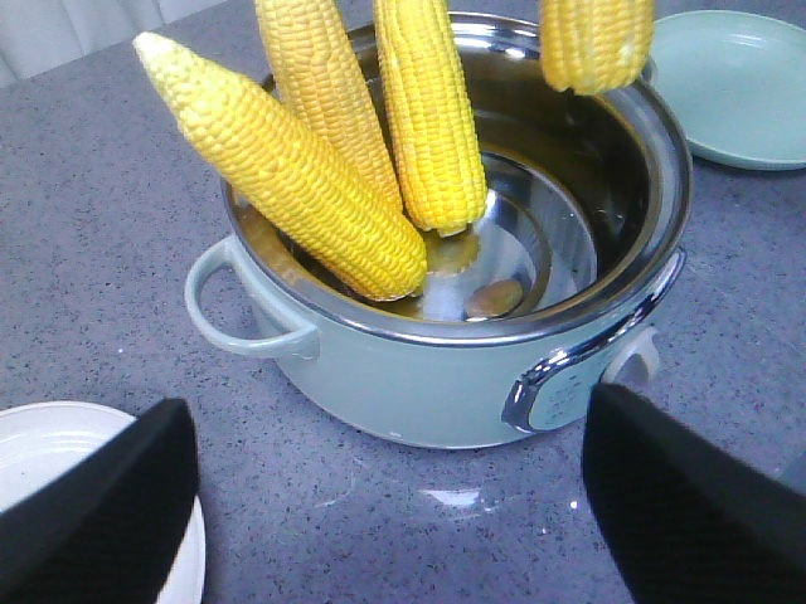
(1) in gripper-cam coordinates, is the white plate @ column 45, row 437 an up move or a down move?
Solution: down
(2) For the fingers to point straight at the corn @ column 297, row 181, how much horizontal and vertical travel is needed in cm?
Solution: left by 4.0 and up by 0.6
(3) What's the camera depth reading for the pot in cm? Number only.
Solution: 39.0
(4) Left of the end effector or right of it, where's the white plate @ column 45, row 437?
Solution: left
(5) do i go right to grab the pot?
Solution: yes
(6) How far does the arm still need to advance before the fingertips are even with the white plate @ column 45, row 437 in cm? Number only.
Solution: 20.4
